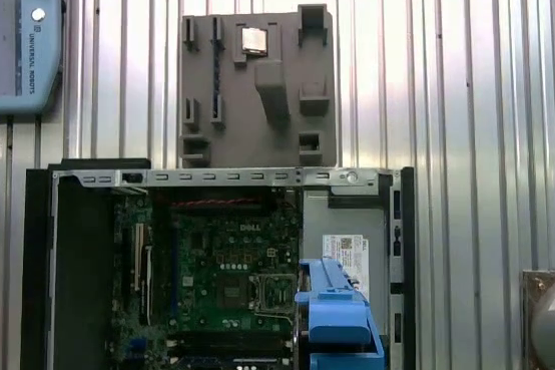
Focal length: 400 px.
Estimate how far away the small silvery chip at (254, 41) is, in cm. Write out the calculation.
Physical size ≈ 3.6 cm
Opposite edges: (254, 28), (254, 54)
Size in pixels = 54 - 28 = 26 px
Distance = focal length × physical size / size in pixels = 400 × 3.6 / 26 = 55.4 cm
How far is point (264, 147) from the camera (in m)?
0.53
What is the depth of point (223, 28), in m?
0.54
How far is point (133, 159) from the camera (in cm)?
40.2
